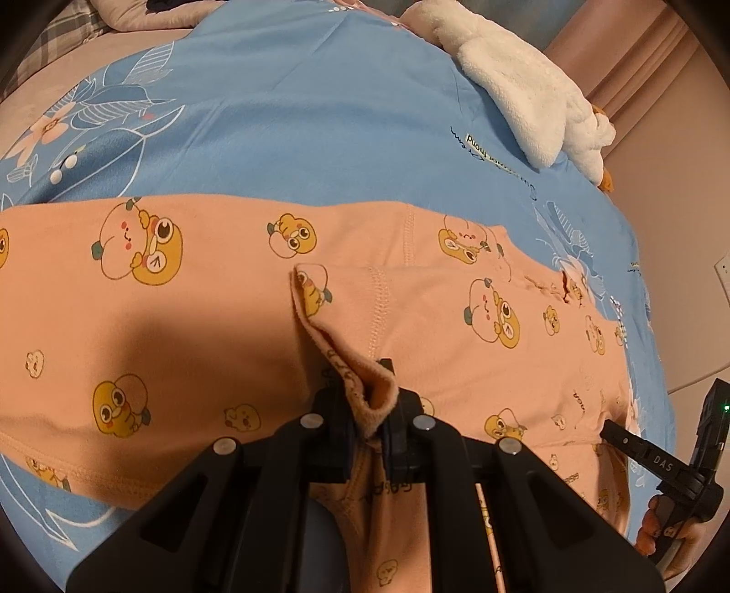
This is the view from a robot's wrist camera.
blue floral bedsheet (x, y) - (292, 132)
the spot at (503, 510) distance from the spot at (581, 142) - 0.662m
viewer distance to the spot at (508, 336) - 0.155m
